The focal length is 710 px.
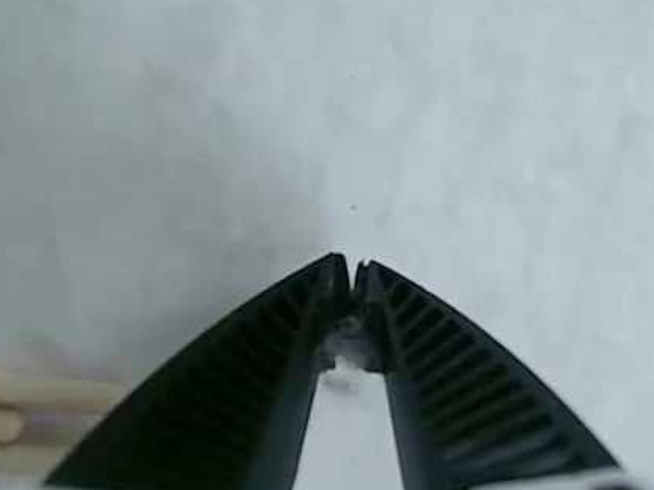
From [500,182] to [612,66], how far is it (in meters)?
0.04

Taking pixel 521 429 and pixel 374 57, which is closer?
pixel 521 429

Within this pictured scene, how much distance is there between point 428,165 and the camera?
0.18m

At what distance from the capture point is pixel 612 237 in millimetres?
184

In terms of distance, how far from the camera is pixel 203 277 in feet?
0.55

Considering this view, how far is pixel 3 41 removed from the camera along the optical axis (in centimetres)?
16.3

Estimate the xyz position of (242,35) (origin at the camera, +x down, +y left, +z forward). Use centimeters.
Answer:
(-5.0, 2.0, 16.8)

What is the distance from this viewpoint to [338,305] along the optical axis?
13.1 cm

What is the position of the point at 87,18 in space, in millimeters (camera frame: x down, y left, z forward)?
(-52, 54, 163)

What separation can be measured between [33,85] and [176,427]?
0.10 meters

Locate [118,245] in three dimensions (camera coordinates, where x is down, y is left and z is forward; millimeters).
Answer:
(0, 47, 166)

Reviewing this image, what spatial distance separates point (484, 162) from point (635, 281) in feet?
0.17

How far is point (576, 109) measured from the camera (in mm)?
182

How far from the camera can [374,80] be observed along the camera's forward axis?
6.80 inches

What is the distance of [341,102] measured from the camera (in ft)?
0.56

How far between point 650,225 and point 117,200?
0.442 feet

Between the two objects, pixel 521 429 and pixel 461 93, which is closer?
pixel 521 429

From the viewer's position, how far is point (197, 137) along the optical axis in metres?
0.17

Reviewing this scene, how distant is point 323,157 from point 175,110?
0.118ft

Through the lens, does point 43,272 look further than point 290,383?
Yes

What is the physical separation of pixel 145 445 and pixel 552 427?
0.175 feet
